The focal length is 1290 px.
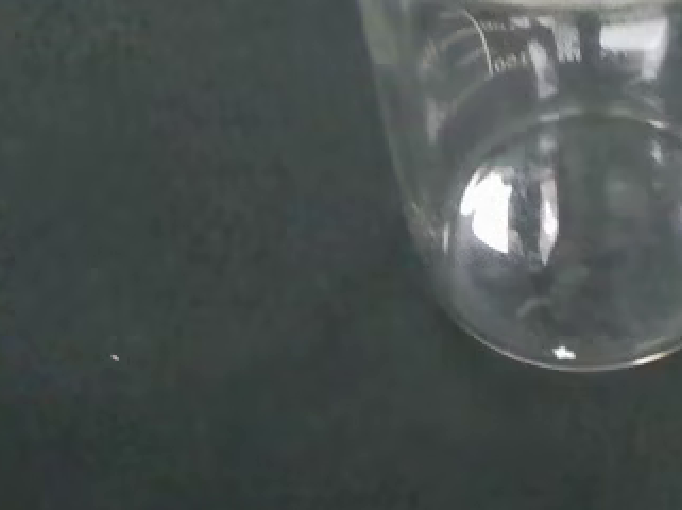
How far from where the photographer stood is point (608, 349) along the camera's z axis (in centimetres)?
21.6

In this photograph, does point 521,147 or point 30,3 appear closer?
point 521,147

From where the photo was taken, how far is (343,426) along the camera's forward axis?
223 millimetres

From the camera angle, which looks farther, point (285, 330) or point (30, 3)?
point (30, 3)

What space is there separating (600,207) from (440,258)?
0.124ft

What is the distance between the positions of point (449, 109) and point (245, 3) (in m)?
0.112

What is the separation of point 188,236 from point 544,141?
0.093m

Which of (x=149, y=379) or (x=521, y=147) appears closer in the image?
(x=521, y=147)

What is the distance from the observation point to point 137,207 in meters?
0.255

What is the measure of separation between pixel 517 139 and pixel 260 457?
0.078m

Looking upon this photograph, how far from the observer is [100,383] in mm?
235

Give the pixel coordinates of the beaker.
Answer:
(591, 111)

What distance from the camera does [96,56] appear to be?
27.8 centimetres

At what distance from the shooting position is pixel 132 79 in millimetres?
273

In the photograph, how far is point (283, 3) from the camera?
279mm

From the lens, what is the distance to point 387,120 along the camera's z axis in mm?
202

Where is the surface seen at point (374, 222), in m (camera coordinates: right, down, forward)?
(0.006, -0.006, 0.245)

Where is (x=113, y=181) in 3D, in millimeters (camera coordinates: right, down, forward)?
(-44, -14, 260)
